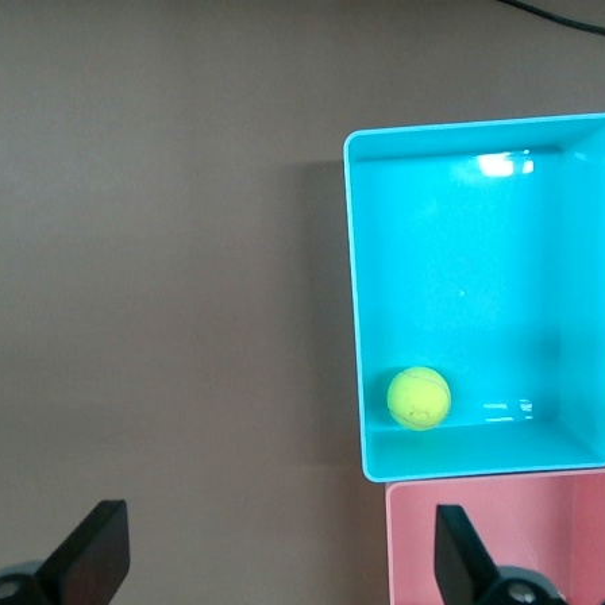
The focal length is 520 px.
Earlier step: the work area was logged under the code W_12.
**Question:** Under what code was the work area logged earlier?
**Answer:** The work area was logged under the code W_12.

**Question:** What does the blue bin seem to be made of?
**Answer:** The blue bin seems to be made of plastic.

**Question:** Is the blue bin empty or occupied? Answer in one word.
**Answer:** Occupied

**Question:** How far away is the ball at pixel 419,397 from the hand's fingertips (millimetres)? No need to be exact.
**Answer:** About 376 mm.

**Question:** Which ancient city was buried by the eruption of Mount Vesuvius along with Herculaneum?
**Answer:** Pompeii was buried by the eruption along with Herculaneum.

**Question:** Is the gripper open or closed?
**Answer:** The gripper is open, with its two fingers spread wide apart.

